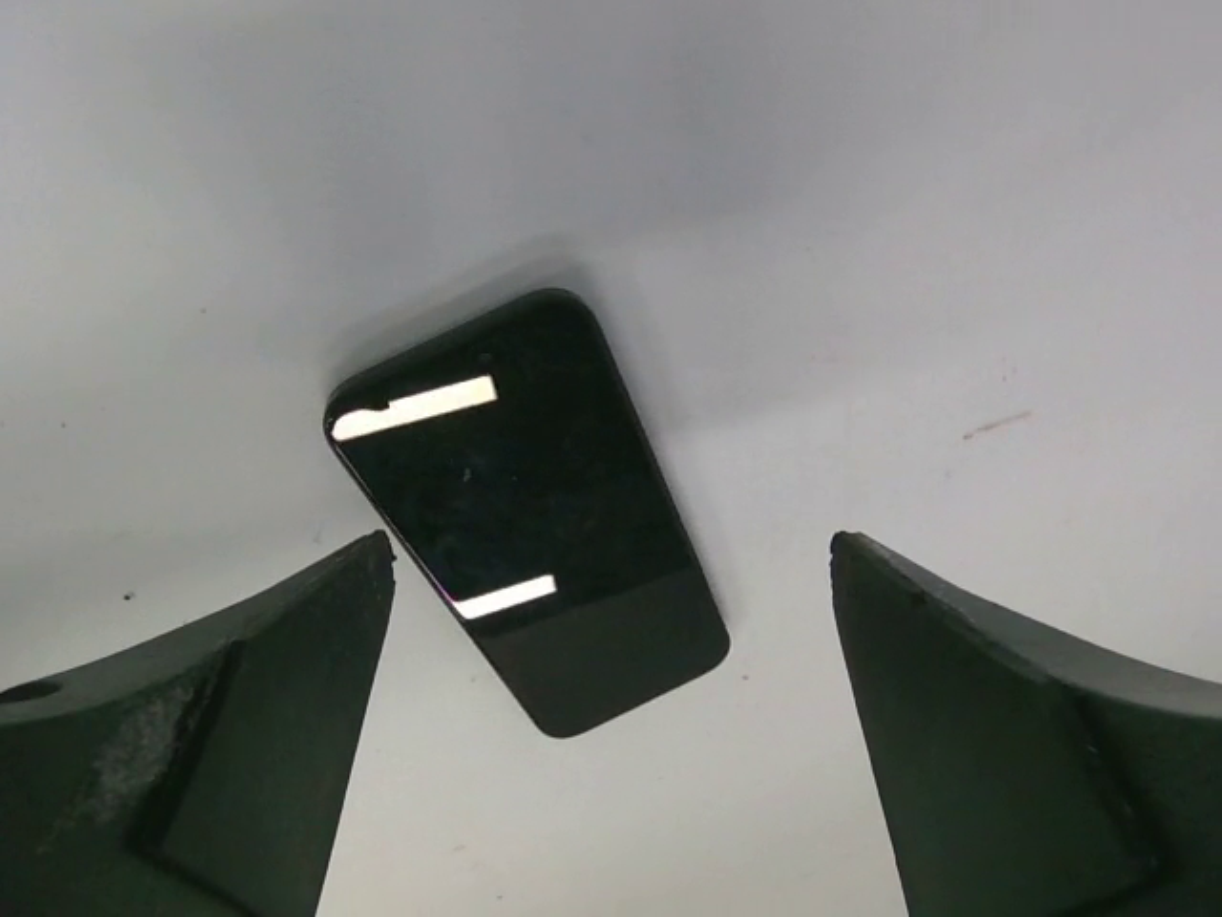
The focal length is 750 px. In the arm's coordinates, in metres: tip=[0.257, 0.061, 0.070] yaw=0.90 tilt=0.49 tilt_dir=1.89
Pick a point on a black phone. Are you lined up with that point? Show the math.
Black phone: pixel (493, 440)
Spot straight below the gripper: (555, 446)
Gap right in the image ~ -0.015 m
Gap up in the image ~ 0.003 m
Image right, in the arm's axes = (cos(yaw), sin(yaw)) = (cos(0.90), sin(0.90)) = (0.622, 0.783)
Image up, in the arm's axes = (-sin(yaw), cos(yaw)) = (-0.783, 0.622)
Move = gap right * image right + gap up * image up = -0.015 * (0.622, 0.783) + 0.003 * (-0.783, 0.622) = (-0.012, -0.010) m
Target = tip + move = (0.257, 0.061) + (-0.012, -0.010) = (0.245, 0.051) m
Length of the move = sqrt((-0.012)**2 + (-0.010)**2) = 0.016 m
Lined up (within 0.02 m)? 0.016 < 0.02, so yes
